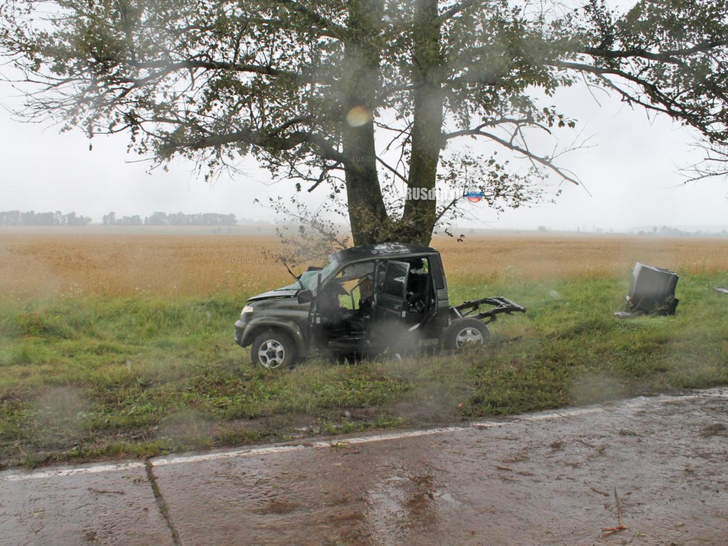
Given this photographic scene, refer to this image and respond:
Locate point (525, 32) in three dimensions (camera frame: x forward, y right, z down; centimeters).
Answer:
(900, 229, -342)

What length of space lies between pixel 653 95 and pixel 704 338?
15.3ft

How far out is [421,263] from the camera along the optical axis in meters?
8.79

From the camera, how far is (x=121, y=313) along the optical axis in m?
12.9

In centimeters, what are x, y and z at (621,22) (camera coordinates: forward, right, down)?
(1098, 445, -434)

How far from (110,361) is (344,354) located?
146 inches

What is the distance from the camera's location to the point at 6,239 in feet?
193

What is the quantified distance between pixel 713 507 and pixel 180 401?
478 centimetres

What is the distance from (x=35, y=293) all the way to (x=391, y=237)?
8.38 m

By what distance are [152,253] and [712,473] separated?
103ft

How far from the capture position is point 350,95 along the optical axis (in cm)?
936

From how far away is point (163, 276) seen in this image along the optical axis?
1767 cm

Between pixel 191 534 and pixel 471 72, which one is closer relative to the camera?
pixel 191 534

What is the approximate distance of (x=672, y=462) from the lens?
492 cm

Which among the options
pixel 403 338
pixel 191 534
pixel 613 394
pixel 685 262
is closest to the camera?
pixel 191 534

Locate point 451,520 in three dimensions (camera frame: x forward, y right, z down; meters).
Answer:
(3.92, 0.54, 1.53)

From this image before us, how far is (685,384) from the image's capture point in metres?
7.28

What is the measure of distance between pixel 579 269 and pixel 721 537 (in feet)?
66.7

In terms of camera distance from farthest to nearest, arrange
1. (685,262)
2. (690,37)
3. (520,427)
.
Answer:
1. (685,262)
2. (690,37)
3. (520,427)

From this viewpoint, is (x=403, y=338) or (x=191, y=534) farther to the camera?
(x=403, y=338)

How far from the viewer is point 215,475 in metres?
4.62

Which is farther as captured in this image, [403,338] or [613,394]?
[403,338]
